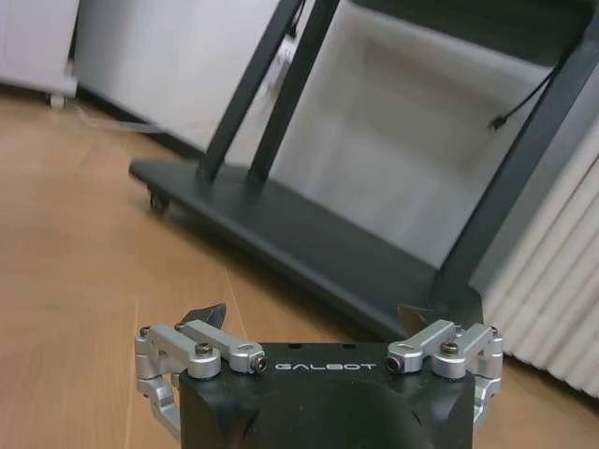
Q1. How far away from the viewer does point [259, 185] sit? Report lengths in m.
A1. Roughly 0.902 meters.

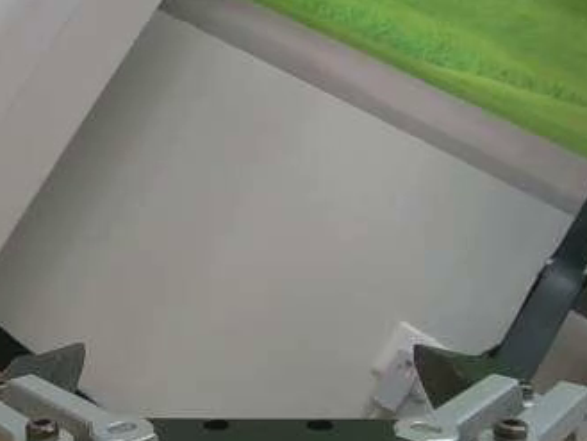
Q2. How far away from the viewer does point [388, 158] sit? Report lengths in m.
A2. Roughly 1.122 meters.

